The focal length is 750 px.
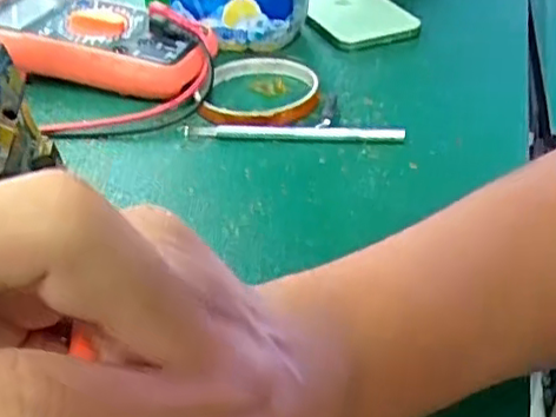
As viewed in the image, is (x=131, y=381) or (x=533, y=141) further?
(x=533, y=141)

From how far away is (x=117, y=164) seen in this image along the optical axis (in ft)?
1.432

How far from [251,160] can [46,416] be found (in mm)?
320

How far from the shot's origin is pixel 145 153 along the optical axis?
44.8 centimetres

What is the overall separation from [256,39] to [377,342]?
359 millimetres

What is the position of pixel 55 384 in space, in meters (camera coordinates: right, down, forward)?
(-0.039, 0.031, 0.131)

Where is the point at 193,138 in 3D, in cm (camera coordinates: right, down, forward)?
(-5.2, -4.3, 46.0)

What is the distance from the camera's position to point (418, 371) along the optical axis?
24.6cm

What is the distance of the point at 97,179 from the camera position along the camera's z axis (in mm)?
430

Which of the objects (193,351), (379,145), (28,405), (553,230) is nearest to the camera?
(28,405)

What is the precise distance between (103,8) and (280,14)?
0.425 ft

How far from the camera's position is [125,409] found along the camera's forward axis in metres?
0.140

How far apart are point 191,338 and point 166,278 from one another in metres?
0.014

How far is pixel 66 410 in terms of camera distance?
0.131 meters

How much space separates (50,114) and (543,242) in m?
0.342

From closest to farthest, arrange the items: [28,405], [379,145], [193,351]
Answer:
[28,405], [193,351], [379,145]

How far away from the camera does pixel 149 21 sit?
1.704ft

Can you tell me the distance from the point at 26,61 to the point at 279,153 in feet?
0.671

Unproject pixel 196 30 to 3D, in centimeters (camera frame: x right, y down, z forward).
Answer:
(-5.6, -12.3, 51.4)

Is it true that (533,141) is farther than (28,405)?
Yes

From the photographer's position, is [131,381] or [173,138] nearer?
[131,381]

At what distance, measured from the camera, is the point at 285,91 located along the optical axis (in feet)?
1.662

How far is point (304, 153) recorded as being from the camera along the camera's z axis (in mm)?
441
